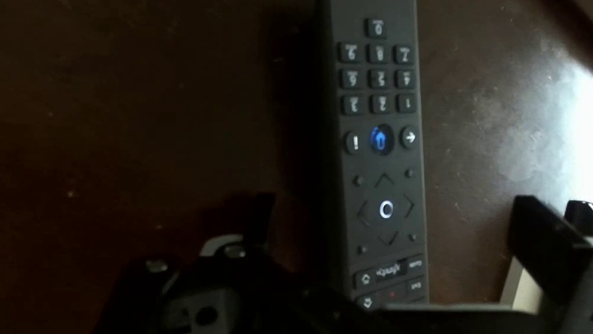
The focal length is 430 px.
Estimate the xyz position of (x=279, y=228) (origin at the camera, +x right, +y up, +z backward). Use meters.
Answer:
(-0.007, -0.024, -0.168)

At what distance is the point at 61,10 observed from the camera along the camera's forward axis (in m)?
0.133

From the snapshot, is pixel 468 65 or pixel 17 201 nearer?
pixel 17 201

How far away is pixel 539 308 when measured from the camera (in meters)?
0.236

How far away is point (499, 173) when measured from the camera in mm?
236

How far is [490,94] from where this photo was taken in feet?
0.768

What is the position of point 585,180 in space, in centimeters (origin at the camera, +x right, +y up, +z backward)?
(19.0, -0.9, -27.9)

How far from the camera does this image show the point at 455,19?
0.222 meters

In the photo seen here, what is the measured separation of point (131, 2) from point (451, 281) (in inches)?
7.33

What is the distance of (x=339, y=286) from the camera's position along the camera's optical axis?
157 mm

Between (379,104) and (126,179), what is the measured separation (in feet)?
0.299

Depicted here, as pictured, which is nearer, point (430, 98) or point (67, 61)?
point (67, 61)

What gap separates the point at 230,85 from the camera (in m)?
0.160

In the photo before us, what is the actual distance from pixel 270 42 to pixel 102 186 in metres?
0.081

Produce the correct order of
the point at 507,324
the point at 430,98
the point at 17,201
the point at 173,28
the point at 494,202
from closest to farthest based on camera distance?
the point at 507,324, the point at 17,201, the point at 173,28, the point at 430,98, the point at 494,202

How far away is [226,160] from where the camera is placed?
15.8 centimetres

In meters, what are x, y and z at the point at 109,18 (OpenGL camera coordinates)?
(-0.060, 0.048, -0.140)

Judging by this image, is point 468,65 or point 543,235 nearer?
point 543,235

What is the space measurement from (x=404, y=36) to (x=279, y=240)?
9.3cm

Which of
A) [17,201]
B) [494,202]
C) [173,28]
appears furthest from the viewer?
[494,202]

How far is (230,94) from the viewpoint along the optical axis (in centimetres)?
16.0

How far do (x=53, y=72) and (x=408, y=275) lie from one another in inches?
5.57

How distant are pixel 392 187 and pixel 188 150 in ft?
0.249
